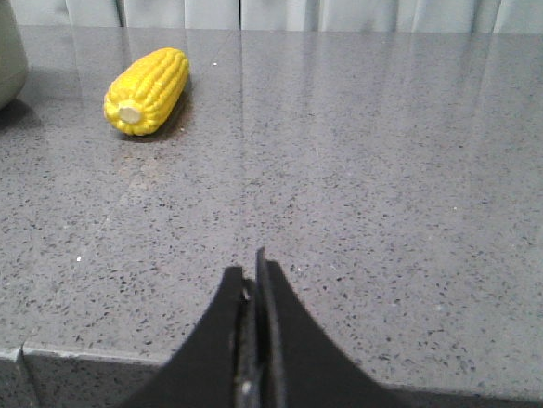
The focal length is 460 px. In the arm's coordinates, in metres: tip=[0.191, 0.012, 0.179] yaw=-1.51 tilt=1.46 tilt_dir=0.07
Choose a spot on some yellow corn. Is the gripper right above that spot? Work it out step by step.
Yellow corn: pixel (141, 97)
Spot straight below the gripper: below the image
Gap right in the image ~ -0.085 m
Gap up in the image ~ 0.249 m
Image right, in the arm's axes = (cos(yaw), sin(yaw)) = (cos(-1.51), sin(-1.51)) = (0.061, -0.998)
Image up, in the arm's axes = (-sin(yaw), cos(yaw)) = (0.998, 0.061)
Move = gap right * image right + gap up * image up = -0.085 * (0.061, -0.998) + 0.249 * (0.998, 0.061) = (0.243, 0.100) m
Target = tip + move = (0.191, 0.012) + (0.243, 0.100) = (0.434, 0.112) m
Distance to move = sqrt(0.243**2 + 0.100**2) = 0.263 m
Lined up (within 0.02 m)? 0.263 >= 0.02, so no
